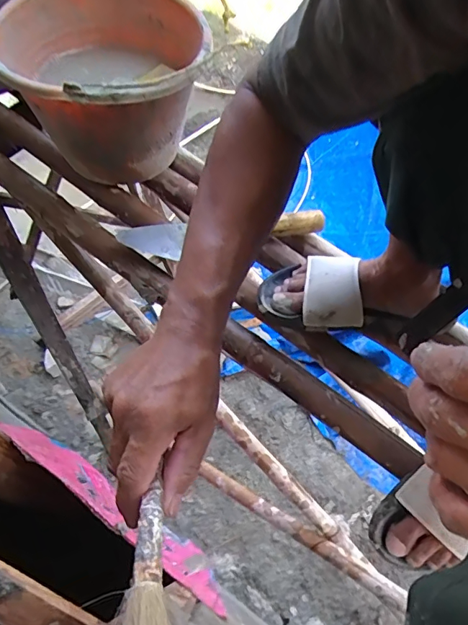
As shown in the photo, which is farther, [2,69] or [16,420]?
[16,420]

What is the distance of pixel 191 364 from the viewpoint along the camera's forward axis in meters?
0.310

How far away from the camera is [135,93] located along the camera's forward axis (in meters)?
0.548

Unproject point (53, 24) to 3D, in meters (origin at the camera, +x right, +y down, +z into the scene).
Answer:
(-0.252, -0.402, 0.641)

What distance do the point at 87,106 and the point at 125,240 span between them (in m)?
0.182

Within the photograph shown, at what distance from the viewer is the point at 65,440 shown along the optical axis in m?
2.125

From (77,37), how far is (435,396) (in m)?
0.720

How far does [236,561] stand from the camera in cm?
189.9

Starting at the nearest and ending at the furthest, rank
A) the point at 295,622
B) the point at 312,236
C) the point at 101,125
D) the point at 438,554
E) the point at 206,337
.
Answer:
the point at 206,337 < the point at 438,554 < the point at 101,125 < the point at 312,236 < the point at 295,622

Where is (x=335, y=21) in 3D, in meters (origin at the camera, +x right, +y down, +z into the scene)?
(0.060, -0.173, 0.273)

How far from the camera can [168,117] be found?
62.6 centimetres

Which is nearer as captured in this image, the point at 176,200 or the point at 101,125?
the point at 101,125

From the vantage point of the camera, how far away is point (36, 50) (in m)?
0.637

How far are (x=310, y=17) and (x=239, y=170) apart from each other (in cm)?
10.5

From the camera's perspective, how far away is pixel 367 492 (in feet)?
6.365

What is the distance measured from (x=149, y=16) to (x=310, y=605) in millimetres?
2085

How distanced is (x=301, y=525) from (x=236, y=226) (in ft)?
3.411

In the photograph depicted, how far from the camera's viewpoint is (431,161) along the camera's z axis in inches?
15.98

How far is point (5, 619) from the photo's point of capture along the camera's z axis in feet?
0.830

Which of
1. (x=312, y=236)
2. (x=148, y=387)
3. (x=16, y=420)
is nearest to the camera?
(x=148, y=387)

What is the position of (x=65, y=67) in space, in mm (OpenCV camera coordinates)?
(-262, -381, 713)

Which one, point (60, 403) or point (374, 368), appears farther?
point (60, 403)

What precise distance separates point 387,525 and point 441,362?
1.414 ft
